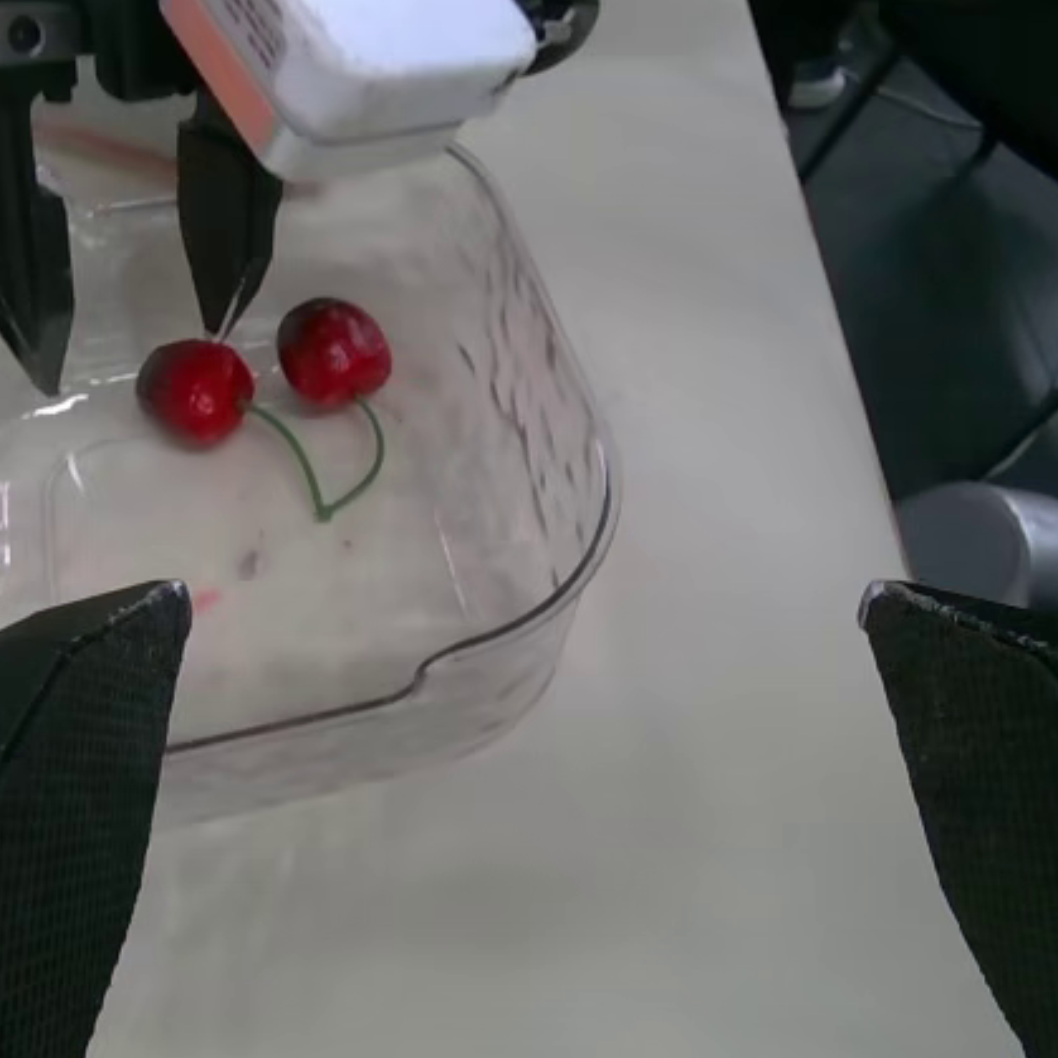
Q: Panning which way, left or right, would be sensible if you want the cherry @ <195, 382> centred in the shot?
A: left
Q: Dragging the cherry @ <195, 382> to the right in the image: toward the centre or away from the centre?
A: toward the centre
